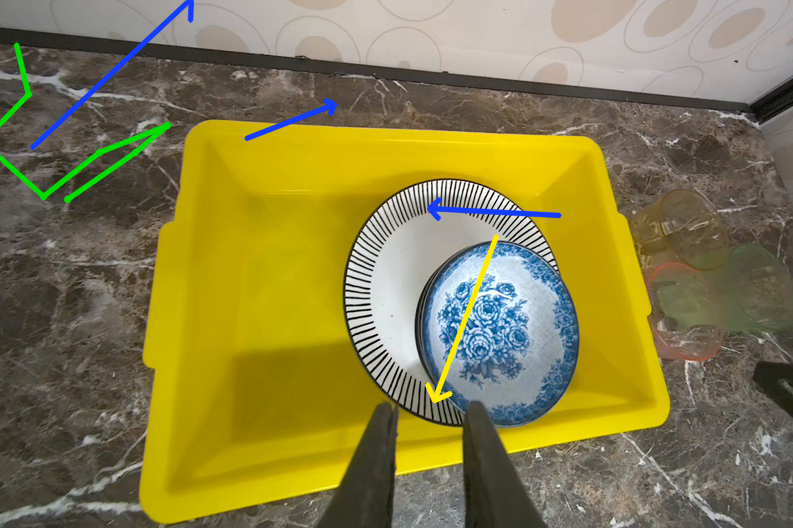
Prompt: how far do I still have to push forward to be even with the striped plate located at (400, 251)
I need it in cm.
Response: 20.9 cm.

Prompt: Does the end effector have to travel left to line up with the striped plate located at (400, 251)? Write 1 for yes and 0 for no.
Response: 1

